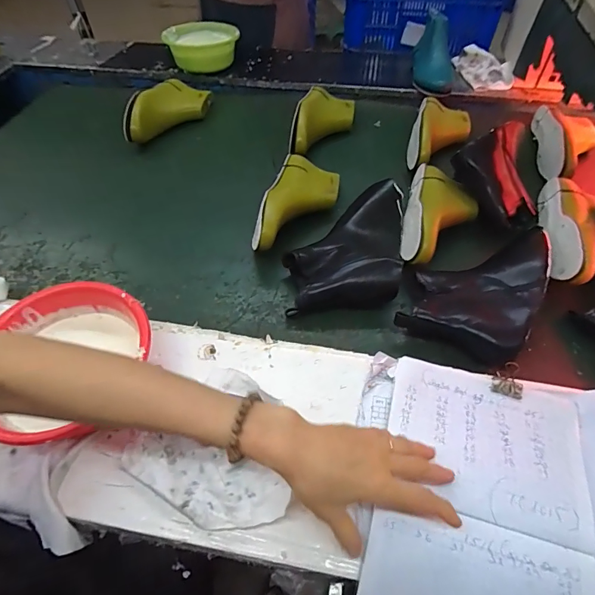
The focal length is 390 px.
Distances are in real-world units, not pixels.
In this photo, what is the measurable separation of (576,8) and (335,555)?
36.82 inches

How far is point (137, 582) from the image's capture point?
16.55 inches

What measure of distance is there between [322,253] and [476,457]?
1.122 feet

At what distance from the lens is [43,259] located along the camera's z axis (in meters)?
0.674

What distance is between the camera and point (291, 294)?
610 millimetres

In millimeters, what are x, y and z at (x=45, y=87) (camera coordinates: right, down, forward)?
(-704, -587, 1102)

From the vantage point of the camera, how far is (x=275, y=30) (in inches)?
43.20

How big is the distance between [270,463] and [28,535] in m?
0.324

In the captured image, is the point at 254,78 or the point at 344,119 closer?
the point at 344,119

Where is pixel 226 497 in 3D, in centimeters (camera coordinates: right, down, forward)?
(-7.3, 20.6, 40.7)

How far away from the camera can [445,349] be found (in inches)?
21.46

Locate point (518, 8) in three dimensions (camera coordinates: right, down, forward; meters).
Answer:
(0.550, -0.718, 0.980)

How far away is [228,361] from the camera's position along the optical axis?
0.509 metres

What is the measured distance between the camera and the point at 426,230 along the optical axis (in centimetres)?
61.0

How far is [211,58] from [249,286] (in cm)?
71.2

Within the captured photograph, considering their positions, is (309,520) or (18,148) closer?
(309,520)

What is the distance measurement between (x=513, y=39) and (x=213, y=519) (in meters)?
1.244

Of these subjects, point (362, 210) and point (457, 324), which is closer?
point (457, 324)

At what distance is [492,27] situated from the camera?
105.5 cm

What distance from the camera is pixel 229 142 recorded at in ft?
3.058

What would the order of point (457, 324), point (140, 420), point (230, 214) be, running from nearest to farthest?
point (140, 420) → point (457, 324) → point (230, 214)

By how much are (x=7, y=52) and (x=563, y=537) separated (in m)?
1.698

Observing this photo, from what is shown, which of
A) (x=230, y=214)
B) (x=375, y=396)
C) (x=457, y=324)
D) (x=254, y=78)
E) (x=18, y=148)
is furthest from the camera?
(x=254, y=78)
